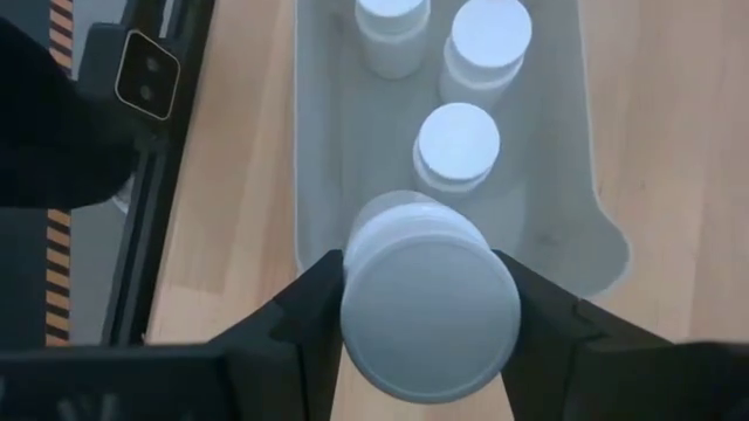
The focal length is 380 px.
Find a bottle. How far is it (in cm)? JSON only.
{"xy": [391, 19], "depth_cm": 17.7}
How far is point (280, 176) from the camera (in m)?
0.252
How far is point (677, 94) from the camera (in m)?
0.228
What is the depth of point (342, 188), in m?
0.243
